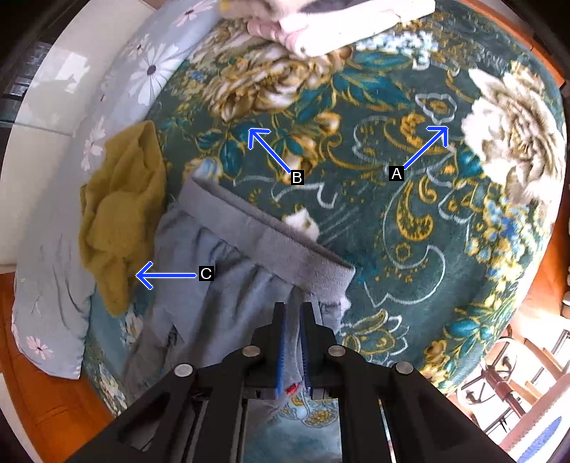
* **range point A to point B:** 24.7 cm.
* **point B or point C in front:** Point B.
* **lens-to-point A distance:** 17.7 cm.
